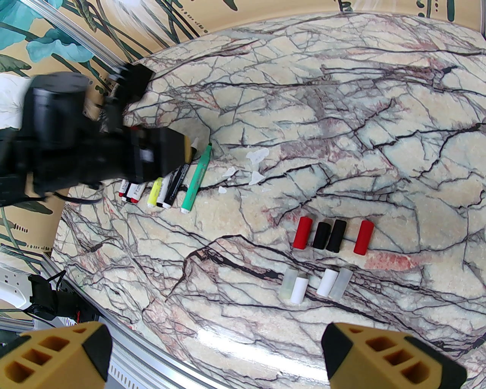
How far apart are the jaw tips and the green pen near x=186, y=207?
~31.4 centimeters
